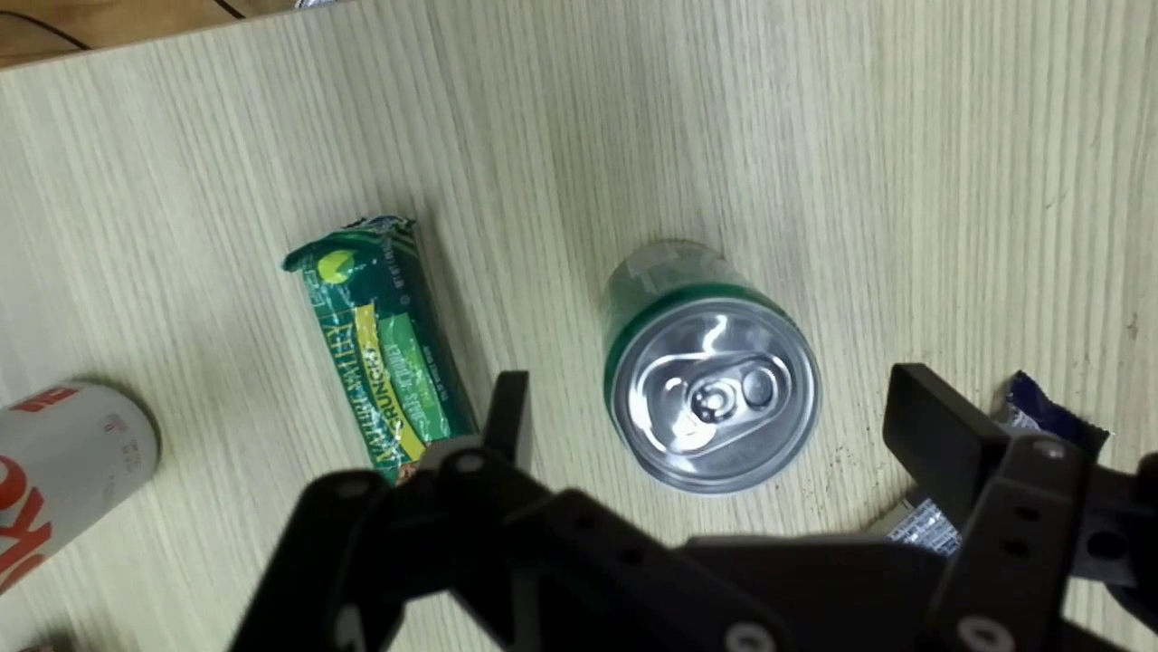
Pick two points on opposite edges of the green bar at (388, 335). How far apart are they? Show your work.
Actual span: about 8.9 cm
Opposite edges: (340, 228), (436, 440)
Apparent span = sqrt((436 - 340)^2 + (440 - 228)^2) = 233 px
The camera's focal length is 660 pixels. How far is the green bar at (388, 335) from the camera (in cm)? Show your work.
Depth = focal length * actual span / apparent span = 660 * 8.9 / 233 = 25.2 cm
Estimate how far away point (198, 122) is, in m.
0.255
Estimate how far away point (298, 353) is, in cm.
27.8
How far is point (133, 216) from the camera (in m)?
0.266
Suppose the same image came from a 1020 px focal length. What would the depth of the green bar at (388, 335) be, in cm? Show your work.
Depth = focal length * actual span / apparent span = 1020 * 8.9 / 233 = 39.0 cm
